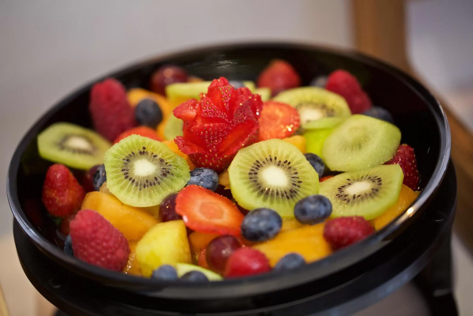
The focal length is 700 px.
Tell me if the sliced strawberry half @ [208, 211] is beyond 20 inches from the camera. True or false?
Answer:
False
Distance of the strawberry @ [218, 124] relative to the sliced strawberry half @ [208, 211] in inches? Answer in a sentence.
Answer:
The 3D distance between the sliced strawberry half @ [208, 211] and the strawberry @ [218, 124] comes to 1.8 inches.
For this image, is the camera closer to the strawberry @ [218, 124] or not, when compared with the raspberry @ [110, 109]? True or false?
Answer:
True
Please estimate how far the point at [362, 81] lies from the raspberry @ [110, 109]. Measure in inches. Answer in a sentence.
Answer:
The estimated distance from the raspberry @ [110, 109] to the point at [362, 81] is 6.0 inches.
How much larger is the depth of the point at [362, 81] than that of the point at [225, 109] in inches? Answer in a sentence.
Answer:
Along the optical axis, the point at [362, 81] is offset behind the point at [225, 109] by 3.2 inches.
What's the distance from my viewpoint to the point at [316, 210] in inches? Answer in a sentence.
Answer:
From the viewpoint of this photo, the point at [316, 210] is 12.3 inches away.
